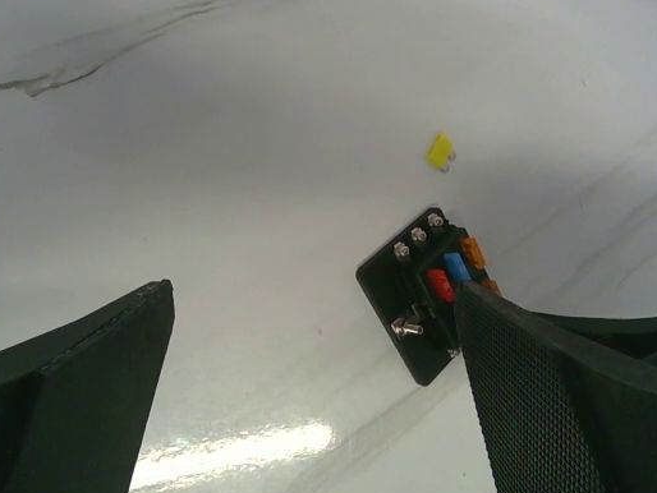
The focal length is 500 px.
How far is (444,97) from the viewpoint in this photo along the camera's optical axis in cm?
30.9

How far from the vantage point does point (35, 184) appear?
0.200 metres

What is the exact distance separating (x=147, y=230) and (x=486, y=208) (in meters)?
0.215

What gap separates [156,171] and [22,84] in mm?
63

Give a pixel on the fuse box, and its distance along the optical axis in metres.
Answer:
(422,289), 0.280 metres

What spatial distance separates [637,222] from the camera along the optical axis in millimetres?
423

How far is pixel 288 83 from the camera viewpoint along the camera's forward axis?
0.837ft

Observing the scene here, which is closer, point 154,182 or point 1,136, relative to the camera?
point 1,136

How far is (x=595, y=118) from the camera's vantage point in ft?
1.279

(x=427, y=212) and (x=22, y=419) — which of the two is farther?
(x=427, y=212)

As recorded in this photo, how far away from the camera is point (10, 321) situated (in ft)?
0.648

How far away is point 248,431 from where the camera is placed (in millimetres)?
252

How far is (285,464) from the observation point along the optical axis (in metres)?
0.263

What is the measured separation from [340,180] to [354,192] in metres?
0.011

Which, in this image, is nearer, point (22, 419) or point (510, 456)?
point (22, 419)

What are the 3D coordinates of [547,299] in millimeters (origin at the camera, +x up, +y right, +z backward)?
(-38, 158, -366)

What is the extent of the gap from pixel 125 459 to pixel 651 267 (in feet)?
1.500

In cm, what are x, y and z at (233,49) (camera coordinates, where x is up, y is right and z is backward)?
(9.7, -4.7, -24.0)
